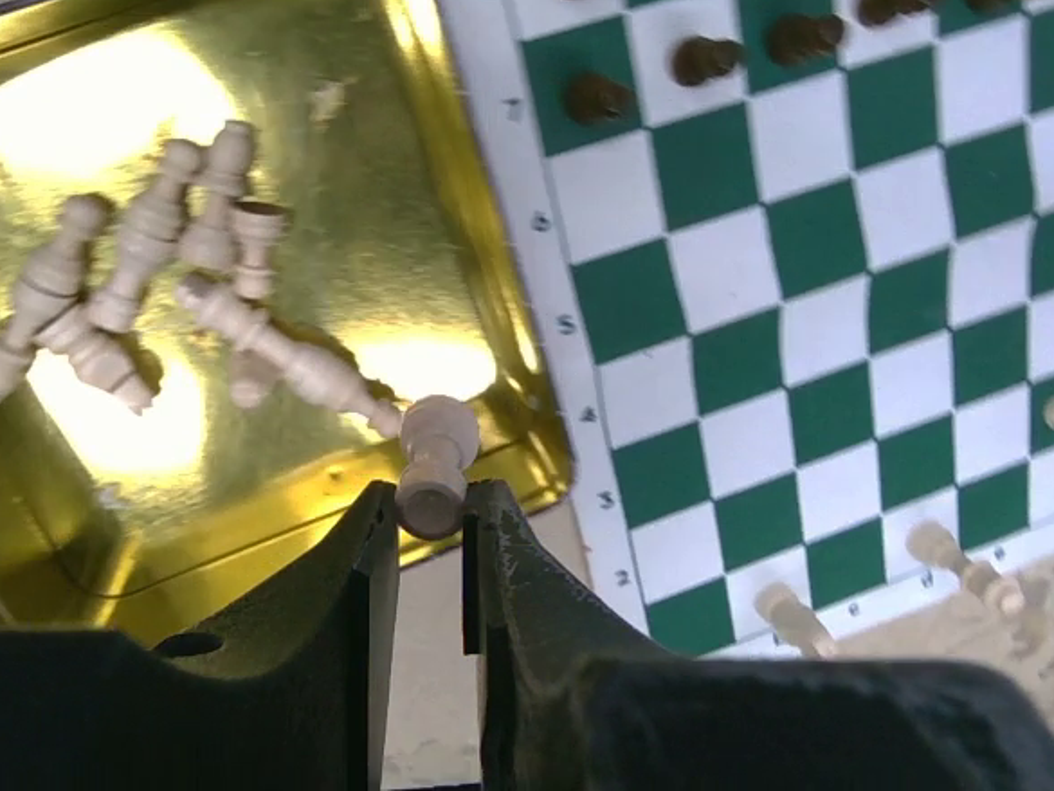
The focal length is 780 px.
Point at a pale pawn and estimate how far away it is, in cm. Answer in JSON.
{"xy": [152, 224], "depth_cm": 21.7}
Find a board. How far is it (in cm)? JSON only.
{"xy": [885, 240], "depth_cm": 28.7}
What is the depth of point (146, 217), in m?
0.216
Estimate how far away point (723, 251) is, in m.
0.275
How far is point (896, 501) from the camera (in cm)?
32.8
